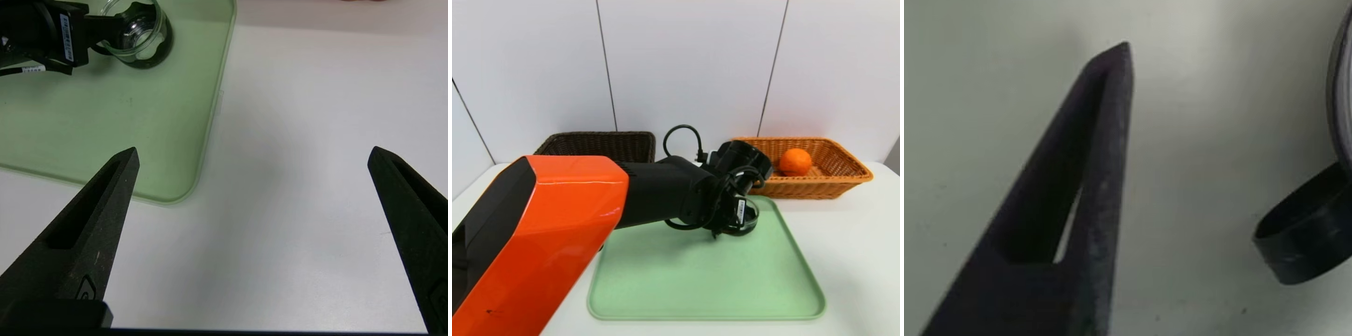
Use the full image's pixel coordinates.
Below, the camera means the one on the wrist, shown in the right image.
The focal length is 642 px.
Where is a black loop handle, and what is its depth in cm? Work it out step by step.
Position in the image: (1310, 233)
Opposite edges: (1290, 194), (1341, 263)
Size in the image = sqrt((1341 - 1290)^2 + (263 - 194)^2) = 86 px
Physical size ≈ 1.8 cm
Distance from the camera = focal length * physical size / size in the image = 642 * 1.8 / 86 = 13.4 cm
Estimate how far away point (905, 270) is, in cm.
15.2
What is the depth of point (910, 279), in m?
0.152
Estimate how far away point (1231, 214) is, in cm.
15.4
